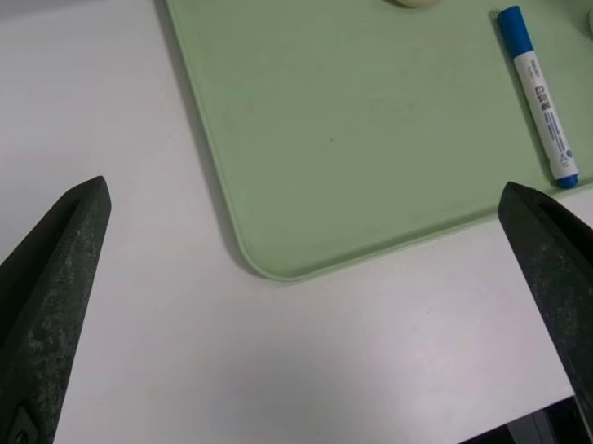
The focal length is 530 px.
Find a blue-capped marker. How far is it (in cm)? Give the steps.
Pixel: (537, 94)
Edges: (506, 8), (570, 187)
Span in the image = √((570 − 506)² + (187 − 8)²) = 190 px
Real span ≈ 14.6 cm
Distance from the camera = focal length × real span / span in the image = 530 × 14.6 / 190 = 40.7 cm
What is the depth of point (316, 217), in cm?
36.6
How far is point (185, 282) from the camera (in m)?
0.345
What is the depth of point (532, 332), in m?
0.383
